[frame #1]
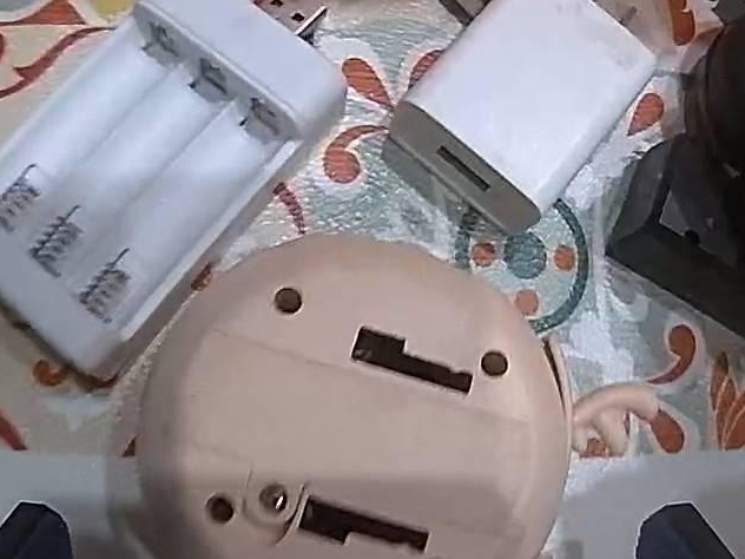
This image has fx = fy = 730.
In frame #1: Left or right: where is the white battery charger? left
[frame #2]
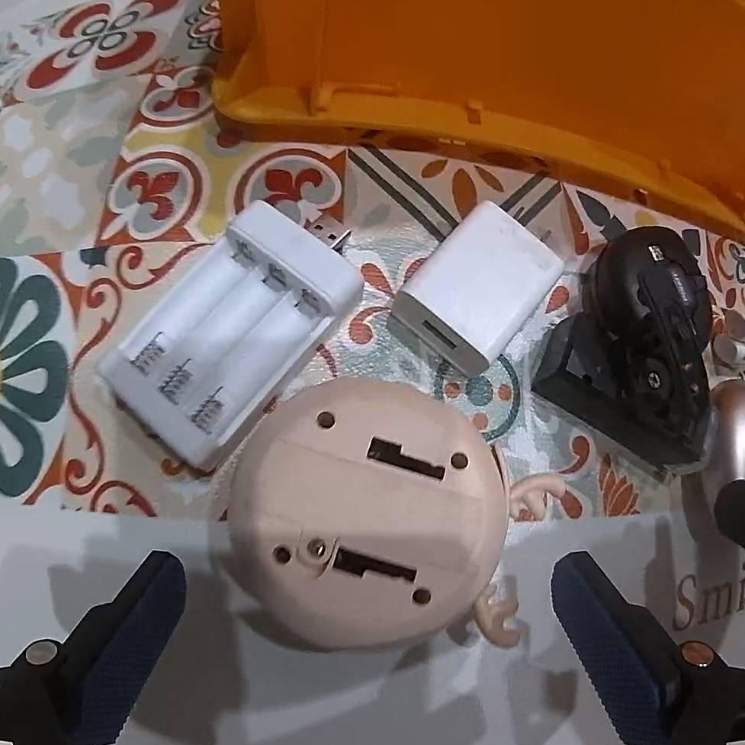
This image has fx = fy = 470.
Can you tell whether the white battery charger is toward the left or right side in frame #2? left
